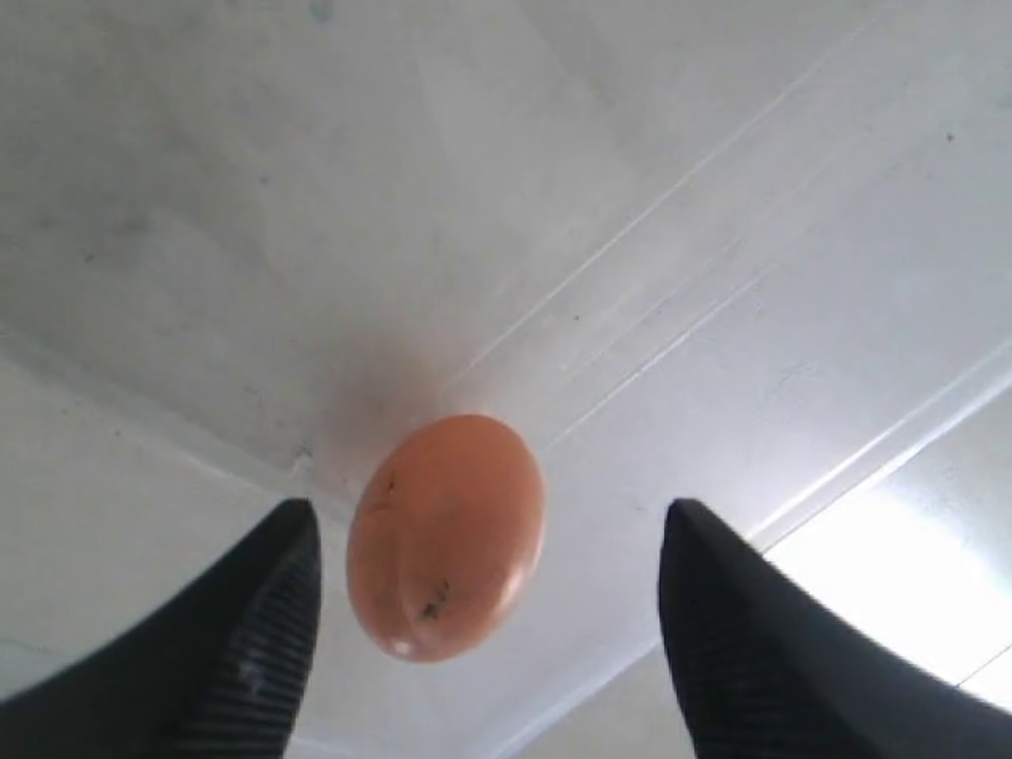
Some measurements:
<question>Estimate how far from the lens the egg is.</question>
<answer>Estimated at 6.3 inches.</answer>
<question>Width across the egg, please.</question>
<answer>Approximately 1.6 inches.</answer>
